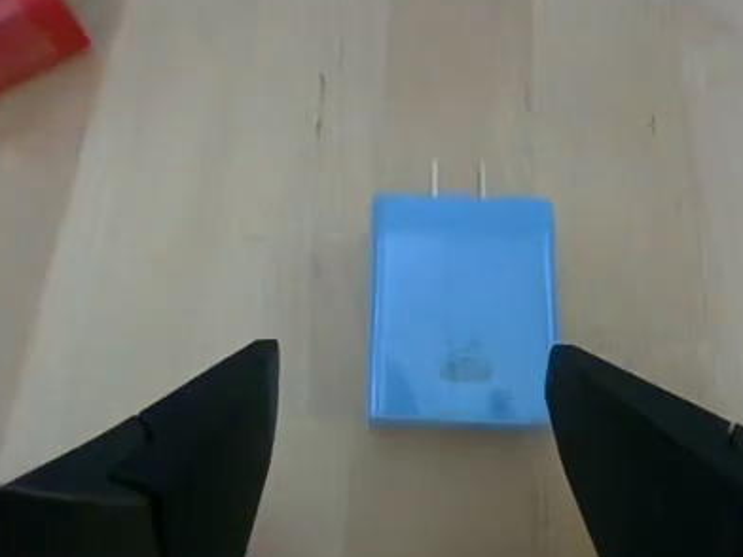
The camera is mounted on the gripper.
Please report the distance between the fingertips and the blue plug block @ (x=463, y=311). In millimeters, please. Answer: 40 mm
